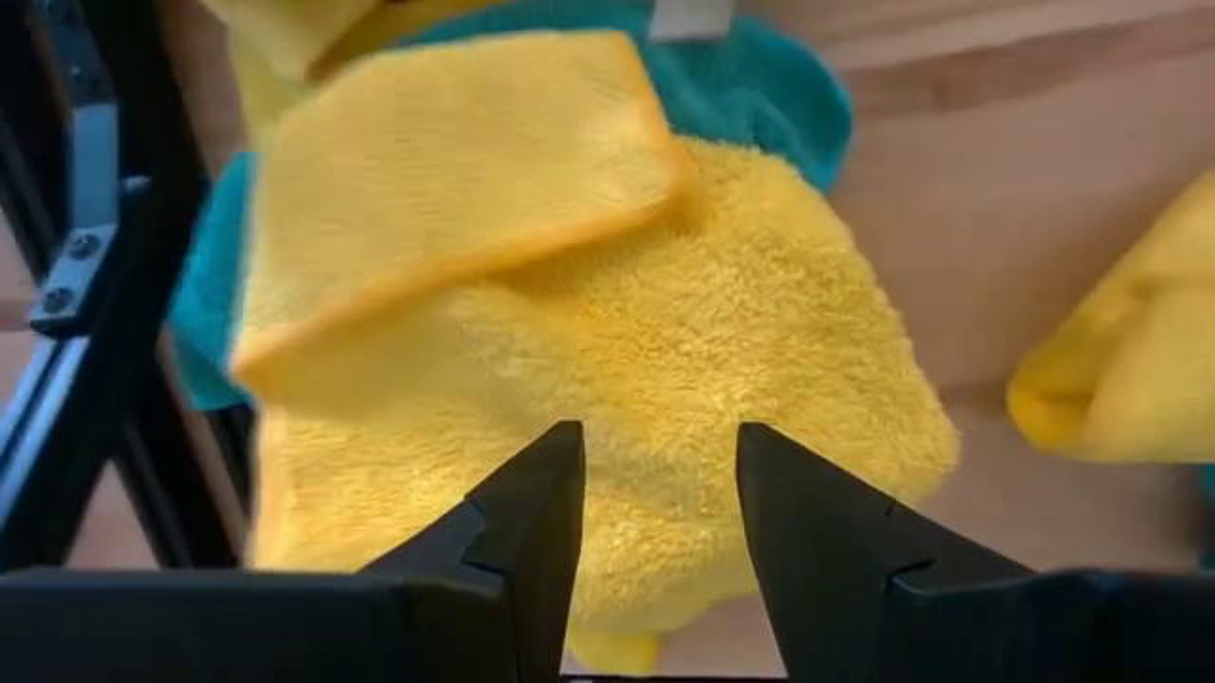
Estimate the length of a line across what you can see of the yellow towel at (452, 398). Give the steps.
Physical size ≈ 15.6 cm
Edges: (257, 522), (800, 179)
Size in pixels = sqrt((800 - 257)^2 + (522 - 179)^2) = 642 px
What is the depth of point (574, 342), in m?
0.14
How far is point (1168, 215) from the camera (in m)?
0.16
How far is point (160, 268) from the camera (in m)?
0.20
